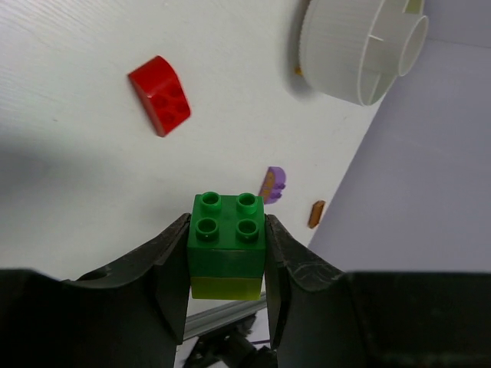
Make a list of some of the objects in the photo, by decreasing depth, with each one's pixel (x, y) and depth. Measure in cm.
brown wooden block: [317, 208]; 66.9 cm
purple toy block: [274, 182]; 44.7 cm
white plastic container: [354, 51]; 30.3 cm
red toy block: [156, 83]; 23.5 cm

